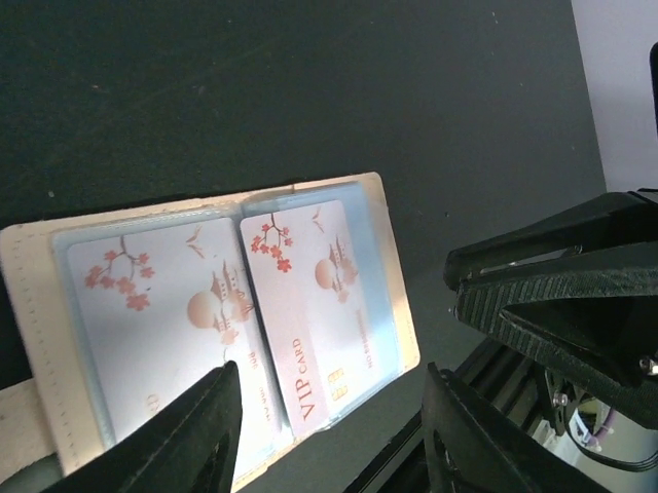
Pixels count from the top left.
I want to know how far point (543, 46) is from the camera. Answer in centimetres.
41.3 centimeters

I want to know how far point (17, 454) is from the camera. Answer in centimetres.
10.6 centimeters

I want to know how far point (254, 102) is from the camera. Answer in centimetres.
16.6 centimeters

